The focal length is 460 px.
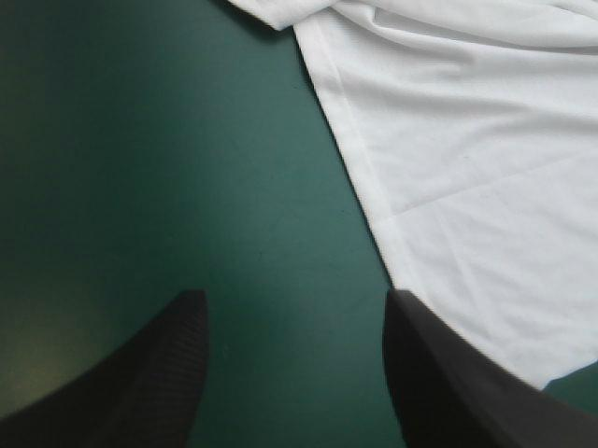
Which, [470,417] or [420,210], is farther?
[420,210]

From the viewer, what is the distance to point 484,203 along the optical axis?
36.4 centimetres

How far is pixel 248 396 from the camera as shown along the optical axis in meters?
0.321

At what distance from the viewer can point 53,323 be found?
317 mm

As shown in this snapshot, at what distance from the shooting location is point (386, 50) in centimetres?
38.0

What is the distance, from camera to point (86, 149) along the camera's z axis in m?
0.342

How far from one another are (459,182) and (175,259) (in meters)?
0.225

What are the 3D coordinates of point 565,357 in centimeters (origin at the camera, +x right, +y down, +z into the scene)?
(20.1, 11.7, 34.7)

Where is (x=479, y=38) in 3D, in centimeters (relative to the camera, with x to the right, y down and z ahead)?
(15.4, -13.6, 39.1)

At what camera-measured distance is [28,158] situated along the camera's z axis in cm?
33.6

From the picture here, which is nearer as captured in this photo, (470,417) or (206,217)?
(470,417)

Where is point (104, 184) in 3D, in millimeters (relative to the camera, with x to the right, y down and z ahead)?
(-139, -12, 339)

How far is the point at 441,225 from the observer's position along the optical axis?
1.173ft

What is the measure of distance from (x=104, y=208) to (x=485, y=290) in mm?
288

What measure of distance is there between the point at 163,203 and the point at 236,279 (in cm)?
7.8

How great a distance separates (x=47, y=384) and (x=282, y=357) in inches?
6.18

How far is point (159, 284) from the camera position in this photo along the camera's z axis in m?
0.330

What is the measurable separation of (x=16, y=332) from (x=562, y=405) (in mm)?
338

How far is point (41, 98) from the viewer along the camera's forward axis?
0.345 m

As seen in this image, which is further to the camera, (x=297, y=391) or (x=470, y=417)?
(x=297, y=391)

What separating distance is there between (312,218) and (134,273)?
135mm
